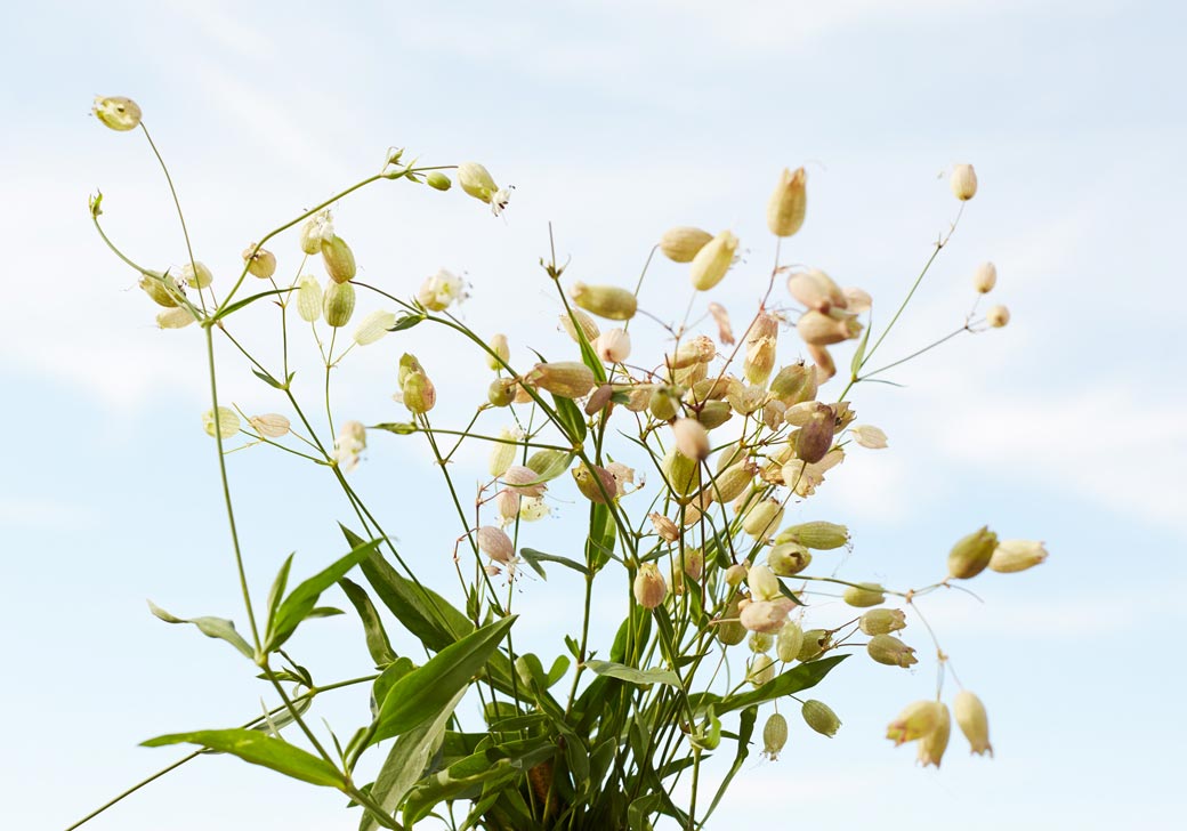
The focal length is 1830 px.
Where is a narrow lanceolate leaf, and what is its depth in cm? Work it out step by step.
Pixel: (261, 752)
Edges: (150, 739), (342, 776)
Size in the image = sqrt((342 - 150)^2 + (776 - 739)^2) = 196 px
Physical size: about 4.3 cm
Distance from the camera = focal length * physical size / size in the image = 1830 * 4.3 / 196 = 40.1 cm
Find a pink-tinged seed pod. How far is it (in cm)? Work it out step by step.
Pixel: (789, 203)
Edges: (778, 235), (798, 168)
Size in the image = sqrt((798 - 778)^2 + (235 - 168)^2) = 70 px
Physical size: about 1.6 cm
Distance from the camera = focal length * physical size / size in the image = 1830 * 1.6 / 70 = 41.8 cm
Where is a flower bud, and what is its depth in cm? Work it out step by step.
Pixel: (815, 535)
Edges: (778, 534), (848, 535)
Size in the image = sqrt((848 - 778)^2 + (535 - 534)^2) = 70 px
Physical size: about 1.7 cm
Distance from the camera = focal length * physical size / size in the image = 1830 * 1.7 / 70 = 44.4 cm
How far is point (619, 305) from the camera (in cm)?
42.1
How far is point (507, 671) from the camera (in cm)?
45.9
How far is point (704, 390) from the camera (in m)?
0.441
